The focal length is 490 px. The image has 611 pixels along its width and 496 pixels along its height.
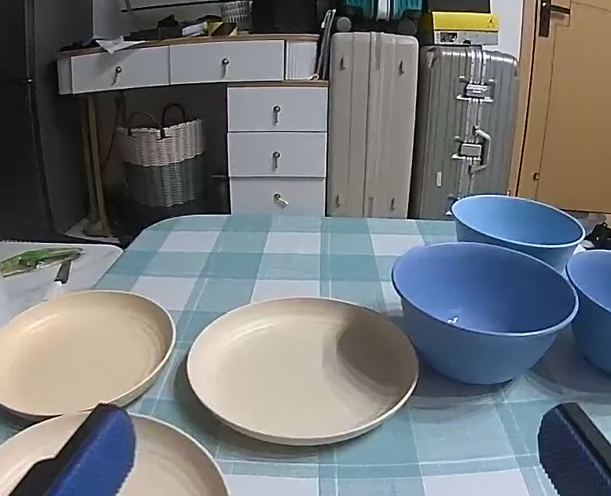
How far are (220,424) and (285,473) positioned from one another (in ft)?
0.24

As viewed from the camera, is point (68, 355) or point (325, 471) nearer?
point (325, 471)

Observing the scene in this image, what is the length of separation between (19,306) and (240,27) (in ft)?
4.41

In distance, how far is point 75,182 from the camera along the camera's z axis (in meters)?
1.93

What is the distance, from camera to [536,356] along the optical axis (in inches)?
14.24

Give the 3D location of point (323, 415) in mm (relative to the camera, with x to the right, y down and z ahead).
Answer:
(14, 135, 373)

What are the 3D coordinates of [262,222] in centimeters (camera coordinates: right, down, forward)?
(-6.9, -4.1, 76.3)

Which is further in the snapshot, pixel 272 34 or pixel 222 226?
pixel 272 34

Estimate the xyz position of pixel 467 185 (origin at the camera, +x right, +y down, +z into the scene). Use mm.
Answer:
(583, -228, 1665)

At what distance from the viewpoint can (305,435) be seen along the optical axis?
1.152 ft

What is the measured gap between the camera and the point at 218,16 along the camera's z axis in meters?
1.75

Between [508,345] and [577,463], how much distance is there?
27.5 centimetres

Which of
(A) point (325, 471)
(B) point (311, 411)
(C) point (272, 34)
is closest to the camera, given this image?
(A) point (325, 471)

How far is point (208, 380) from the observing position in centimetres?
39.7

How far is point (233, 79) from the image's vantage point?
5.188 feet

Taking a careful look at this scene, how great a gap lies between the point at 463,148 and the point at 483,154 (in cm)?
7.7

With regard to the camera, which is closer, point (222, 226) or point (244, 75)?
point (222, 226)

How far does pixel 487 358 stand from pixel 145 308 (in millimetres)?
338

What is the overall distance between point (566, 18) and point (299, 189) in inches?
59.71

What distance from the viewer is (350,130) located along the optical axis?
1628mm

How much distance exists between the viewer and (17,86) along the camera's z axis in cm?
154.2

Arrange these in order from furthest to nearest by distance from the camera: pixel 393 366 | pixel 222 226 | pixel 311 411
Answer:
1. pixel 222 226
2. pixel 393 366
3. pixel 311 411

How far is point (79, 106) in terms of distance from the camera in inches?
74.25
